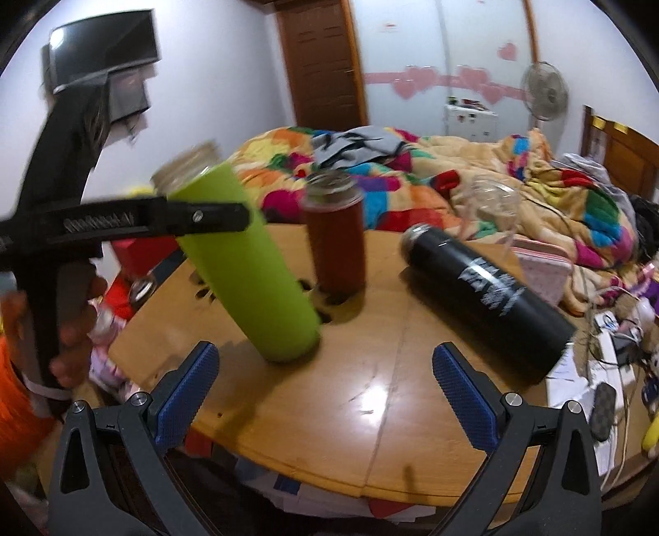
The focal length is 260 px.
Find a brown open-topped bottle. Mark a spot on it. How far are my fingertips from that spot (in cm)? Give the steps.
Where the fingertips would meet: pixel (325, 343), depth ~ 12.9 cm
Brown open-topped bottle: pixel (336, 235), depth ~ 23.2 cm
Forward = object depth - fingertip depth = 23.2 - 12.9 = 10.3 cm
Right of the fingertips ~ 1.0 cm
Down from the fingertips ~ -7.1 cm
Distance = sqrt(forward**2 + right**2 + down**2) = sqrt(10.3**2 + 1.0**2 + (-7.1)**2) = 12.5 cm
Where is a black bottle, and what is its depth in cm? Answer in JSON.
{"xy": [486, 297], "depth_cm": 18.8}
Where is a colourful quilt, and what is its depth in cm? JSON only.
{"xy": [371, 165], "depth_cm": 69.9}
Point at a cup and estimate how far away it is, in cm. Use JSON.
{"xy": [251, 268], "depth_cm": 17.0}
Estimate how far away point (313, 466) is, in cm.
15.1
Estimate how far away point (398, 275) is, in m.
0.300
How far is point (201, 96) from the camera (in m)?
1.380
